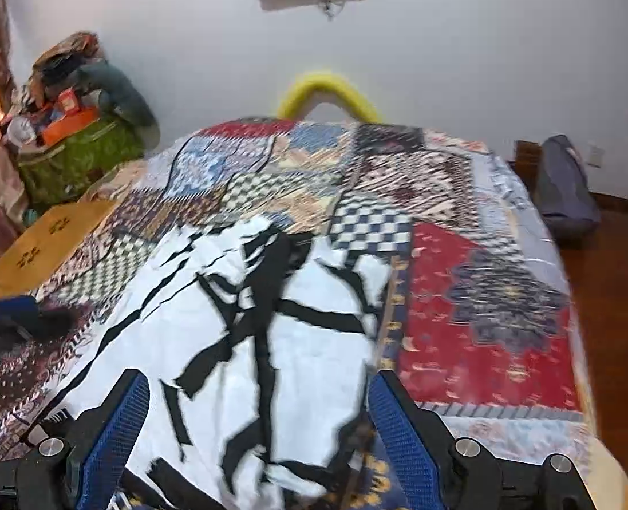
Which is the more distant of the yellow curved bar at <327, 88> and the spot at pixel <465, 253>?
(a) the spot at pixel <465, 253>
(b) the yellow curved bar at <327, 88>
b
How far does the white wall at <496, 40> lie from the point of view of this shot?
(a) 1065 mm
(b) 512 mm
a
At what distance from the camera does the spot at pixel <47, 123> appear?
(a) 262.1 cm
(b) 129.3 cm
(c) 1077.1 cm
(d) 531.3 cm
b
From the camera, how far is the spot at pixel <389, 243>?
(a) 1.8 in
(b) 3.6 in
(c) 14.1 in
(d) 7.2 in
c
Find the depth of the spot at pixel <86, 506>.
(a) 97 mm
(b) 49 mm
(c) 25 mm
b
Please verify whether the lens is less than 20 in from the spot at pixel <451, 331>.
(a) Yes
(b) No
a
